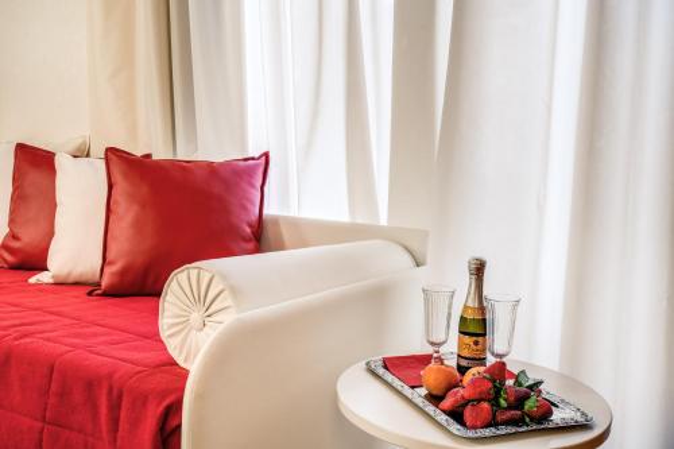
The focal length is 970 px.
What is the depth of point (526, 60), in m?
2.252
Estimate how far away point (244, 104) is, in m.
2.881
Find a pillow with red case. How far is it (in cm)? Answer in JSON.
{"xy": [177, 217], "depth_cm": 247.6}
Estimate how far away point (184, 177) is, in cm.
252.8
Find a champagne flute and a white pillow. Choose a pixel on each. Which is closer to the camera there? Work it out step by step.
Champagne flute: pixel (437, 317), depth ≈ 194.6 cm
White pillow: pixel (78, 221), depth ≈ 268.2 cm
Depths: 194.6 < 268.2
Closer to the camera: champagne flute
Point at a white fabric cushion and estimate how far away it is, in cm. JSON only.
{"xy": [262, 286], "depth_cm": 192.1}
